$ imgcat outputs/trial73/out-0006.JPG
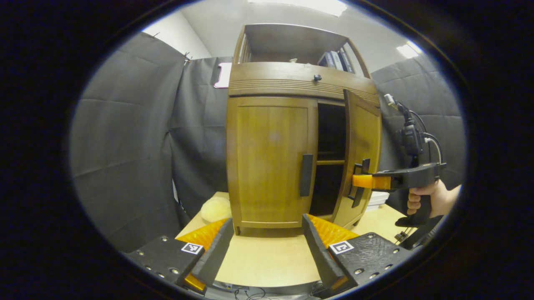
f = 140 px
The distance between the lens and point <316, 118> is 48 cm.
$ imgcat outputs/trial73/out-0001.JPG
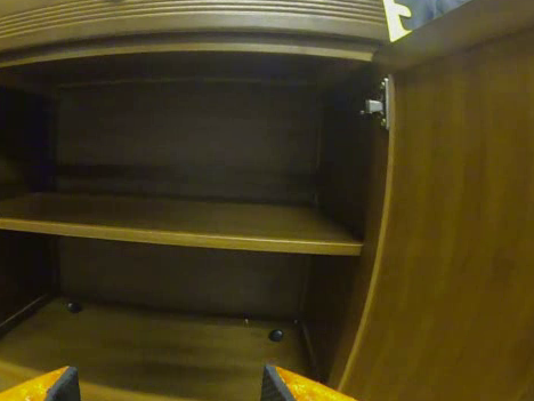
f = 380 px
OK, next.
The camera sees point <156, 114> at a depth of 65 cm.
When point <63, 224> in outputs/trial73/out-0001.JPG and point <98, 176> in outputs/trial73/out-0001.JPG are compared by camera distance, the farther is point <98, 176> in outputs/trial73/out-0001.JPG.
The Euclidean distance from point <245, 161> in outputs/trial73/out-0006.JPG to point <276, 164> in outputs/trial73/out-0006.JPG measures 12 cm.
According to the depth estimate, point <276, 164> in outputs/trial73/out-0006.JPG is 52 cm from the camera.
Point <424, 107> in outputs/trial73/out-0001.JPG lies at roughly 27 cm from the camera.
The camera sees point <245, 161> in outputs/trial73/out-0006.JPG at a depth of 52 cm.
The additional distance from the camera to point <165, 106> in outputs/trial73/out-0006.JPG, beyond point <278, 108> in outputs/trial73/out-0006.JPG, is 38 cm.
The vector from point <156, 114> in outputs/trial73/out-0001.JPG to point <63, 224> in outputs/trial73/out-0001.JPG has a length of 36 cm.
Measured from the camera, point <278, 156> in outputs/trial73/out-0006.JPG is 51 cm away.
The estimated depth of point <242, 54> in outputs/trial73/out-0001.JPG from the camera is 36 cm.
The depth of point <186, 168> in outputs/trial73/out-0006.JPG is 109 cm.
